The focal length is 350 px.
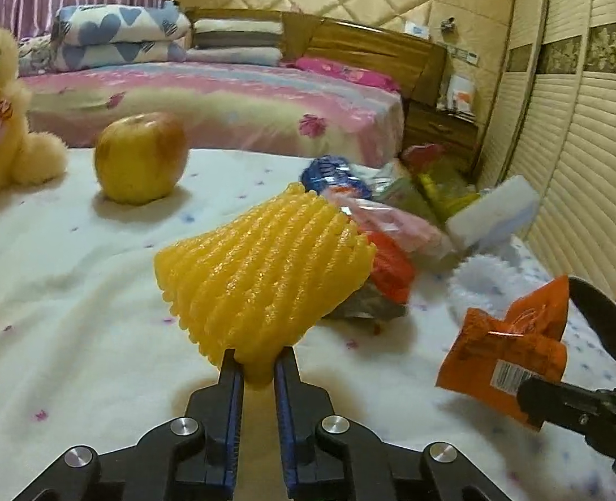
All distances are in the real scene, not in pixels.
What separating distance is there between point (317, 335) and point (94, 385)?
0.123 m

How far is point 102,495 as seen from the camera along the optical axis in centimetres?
5.2

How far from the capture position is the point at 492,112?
2324 mm

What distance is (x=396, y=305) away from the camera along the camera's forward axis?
19.0 cm

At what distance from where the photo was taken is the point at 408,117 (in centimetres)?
225.2

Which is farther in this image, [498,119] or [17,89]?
[498,119]

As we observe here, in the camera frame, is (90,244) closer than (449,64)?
Yes

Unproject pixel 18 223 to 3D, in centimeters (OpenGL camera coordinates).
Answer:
(-24.3, 2.8, -22.9)

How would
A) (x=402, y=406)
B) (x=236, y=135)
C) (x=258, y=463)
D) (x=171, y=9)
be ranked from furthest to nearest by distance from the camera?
1. (x=171, y=9)
2. (x=236, y=135)
3. (x=402, y=406)
4. (x=258, y=463)

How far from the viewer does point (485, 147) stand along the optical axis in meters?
2.341

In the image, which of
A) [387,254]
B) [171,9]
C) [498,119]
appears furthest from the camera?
[498,119]

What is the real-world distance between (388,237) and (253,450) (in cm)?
14.7

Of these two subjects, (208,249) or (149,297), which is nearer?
(208,249)

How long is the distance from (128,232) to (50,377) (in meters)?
0.140

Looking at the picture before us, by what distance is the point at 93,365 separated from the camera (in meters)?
0.144

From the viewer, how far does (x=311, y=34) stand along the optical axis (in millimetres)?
2311

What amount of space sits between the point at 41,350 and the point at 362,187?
0.237 meters

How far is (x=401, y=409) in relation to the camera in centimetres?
16.5

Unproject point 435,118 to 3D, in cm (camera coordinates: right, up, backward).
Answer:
(89.3, 90.1, -220.8)

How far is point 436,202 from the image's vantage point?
239 mm

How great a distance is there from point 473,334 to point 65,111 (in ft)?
3.752

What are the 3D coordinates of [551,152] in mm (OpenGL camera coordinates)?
(1019, 411, -1176)

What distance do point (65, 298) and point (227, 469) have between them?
0.566 ft
